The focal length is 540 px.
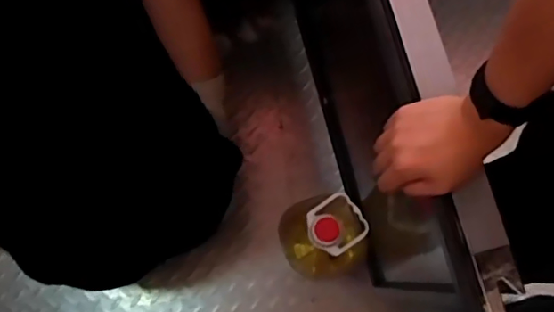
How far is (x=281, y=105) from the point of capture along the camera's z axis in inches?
50.18

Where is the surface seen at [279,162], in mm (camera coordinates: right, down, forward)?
(5, 15, 1234)

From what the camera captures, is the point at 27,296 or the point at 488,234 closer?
the point at 488,234

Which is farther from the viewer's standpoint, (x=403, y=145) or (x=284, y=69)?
(x=284, y=69)

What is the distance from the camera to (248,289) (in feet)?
3.835

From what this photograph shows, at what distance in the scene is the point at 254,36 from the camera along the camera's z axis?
4.313ft

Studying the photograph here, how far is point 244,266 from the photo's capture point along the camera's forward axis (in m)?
1.190

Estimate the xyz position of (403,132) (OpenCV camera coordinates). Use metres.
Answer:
(0.122, -0.023, 0.515)

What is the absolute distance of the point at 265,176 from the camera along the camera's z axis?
123.1 cm

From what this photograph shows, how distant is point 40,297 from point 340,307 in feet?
2.157

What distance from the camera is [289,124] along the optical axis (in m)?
1.255

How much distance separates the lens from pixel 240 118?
126.6 centimetres

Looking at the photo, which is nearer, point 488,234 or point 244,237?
point 488,234

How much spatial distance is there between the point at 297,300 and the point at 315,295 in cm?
4.2

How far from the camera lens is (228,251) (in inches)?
47.28

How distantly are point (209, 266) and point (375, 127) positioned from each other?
47.3cm

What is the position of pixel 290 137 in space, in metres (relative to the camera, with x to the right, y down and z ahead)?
(0.032, -0.042, 1.246)

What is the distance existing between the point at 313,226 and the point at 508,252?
1.354ft

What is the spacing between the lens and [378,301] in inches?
44.80

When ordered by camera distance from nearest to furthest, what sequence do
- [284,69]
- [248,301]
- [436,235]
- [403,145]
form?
[403,145] → [436,235] → [248,301] → [284,69]

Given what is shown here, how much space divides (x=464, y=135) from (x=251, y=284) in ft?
2.562

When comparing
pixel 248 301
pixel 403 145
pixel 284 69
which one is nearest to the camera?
pixel 403 145

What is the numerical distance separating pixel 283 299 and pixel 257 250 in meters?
0.121
